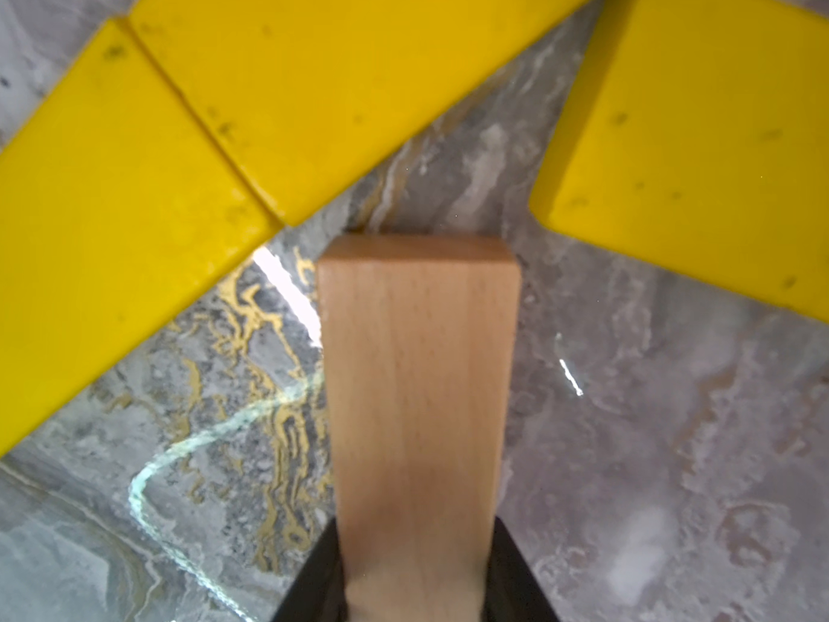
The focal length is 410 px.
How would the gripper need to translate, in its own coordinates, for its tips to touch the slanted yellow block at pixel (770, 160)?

Right: 4.4cm / up: 8.1cm / back: 1.0cm.

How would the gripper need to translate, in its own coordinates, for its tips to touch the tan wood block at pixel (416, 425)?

Right: 0.1cm / up: 4.1cm / back: 1.0cm.

